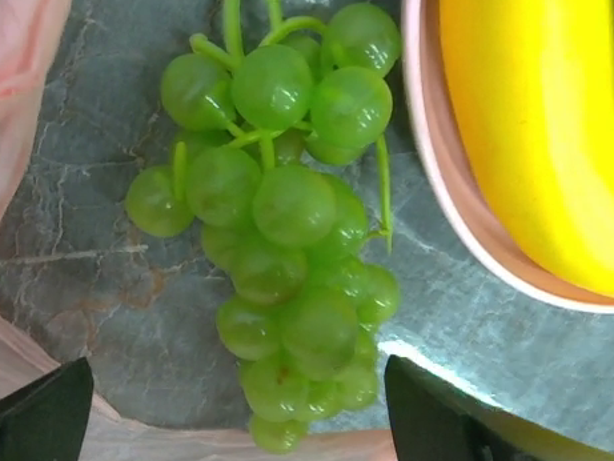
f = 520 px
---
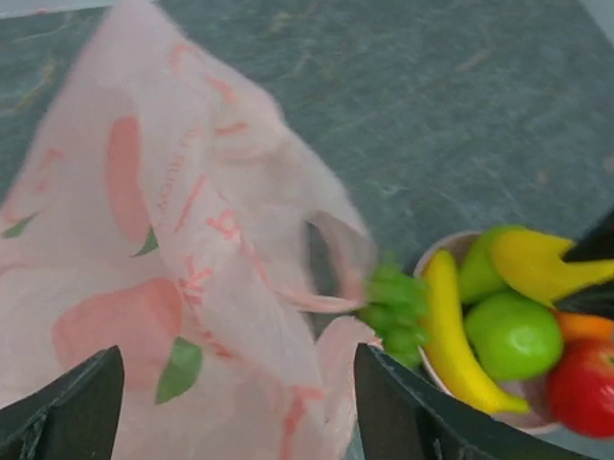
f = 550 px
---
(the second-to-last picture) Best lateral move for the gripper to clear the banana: left.
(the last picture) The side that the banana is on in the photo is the right.
